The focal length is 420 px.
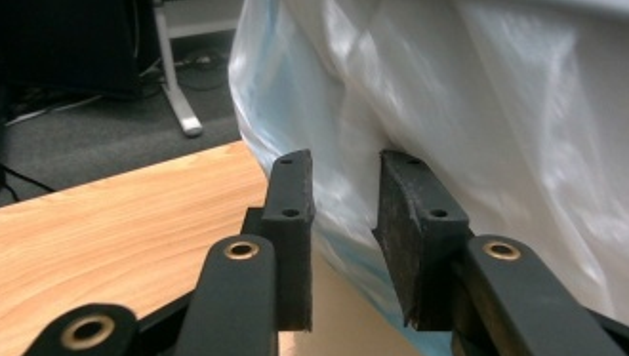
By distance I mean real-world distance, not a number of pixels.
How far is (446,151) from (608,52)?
0.114 ft

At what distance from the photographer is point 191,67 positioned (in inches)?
76.67

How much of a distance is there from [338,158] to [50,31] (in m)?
1.649

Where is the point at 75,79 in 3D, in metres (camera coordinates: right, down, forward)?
(-0.893, -0.370, 1.505)

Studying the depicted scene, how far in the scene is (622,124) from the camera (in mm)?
80

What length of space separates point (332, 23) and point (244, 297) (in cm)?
7.5

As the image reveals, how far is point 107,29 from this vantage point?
1.374 m

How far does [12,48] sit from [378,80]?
5.908 feet

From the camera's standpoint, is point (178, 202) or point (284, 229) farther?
point (178, 202)

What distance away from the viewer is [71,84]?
1.522 meters

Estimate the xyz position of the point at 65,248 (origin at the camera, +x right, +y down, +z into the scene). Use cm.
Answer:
(-19.7, 5.6, 32.3)

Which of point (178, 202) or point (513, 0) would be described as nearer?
point (513, 0)

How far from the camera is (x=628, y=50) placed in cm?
7.4

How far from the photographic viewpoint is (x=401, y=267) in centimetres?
8.9

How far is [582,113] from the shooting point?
0.267 feet

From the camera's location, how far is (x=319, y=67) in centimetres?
11.7

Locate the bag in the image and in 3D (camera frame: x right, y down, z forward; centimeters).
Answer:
[519,126], at (5.1, -1.3, 10.4)

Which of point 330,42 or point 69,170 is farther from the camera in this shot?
point 69,170
